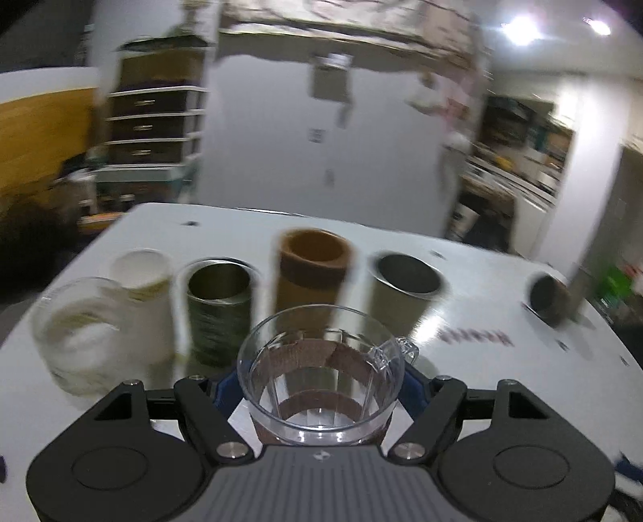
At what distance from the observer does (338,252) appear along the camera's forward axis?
0.27 m

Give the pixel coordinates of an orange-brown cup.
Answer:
(314, 273)

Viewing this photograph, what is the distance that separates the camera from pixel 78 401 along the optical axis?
13.2 cm

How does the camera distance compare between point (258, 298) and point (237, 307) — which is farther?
point (258, 298)

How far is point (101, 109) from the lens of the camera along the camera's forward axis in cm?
82.0

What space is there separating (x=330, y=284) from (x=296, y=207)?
1008 mm

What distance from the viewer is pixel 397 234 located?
0.62 m

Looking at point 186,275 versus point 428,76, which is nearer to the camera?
point 186,275

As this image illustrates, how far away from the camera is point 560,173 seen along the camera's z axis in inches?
60.26

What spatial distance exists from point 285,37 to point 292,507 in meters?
1.21

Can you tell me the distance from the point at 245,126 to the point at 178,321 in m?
0.95

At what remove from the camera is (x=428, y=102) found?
3.090ft

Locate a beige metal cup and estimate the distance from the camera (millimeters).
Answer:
[406,297], 250 millimeters

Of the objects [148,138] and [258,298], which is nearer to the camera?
[258,298]

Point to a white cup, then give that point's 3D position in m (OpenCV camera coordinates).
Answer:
(145, 297), at (-0.131, 0.003, 0.196)

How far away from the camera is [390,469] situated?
5.5 centimetres

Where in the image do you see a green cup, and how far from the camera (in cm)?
(219, 313), 23.0 cm

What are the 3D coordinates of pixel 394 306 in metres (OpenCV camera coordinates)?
(0.065, 0.012, 0.260)

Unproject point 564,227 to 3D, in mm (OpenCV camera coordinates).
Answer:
(1584, -431, 1450)

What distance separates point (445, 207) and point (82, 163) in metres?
1.52

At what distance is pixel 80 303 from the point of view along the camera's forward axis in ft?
0.48

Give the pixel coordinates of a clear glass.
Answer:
(80, 333)

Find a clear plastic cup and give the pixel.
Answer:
(322, 374)
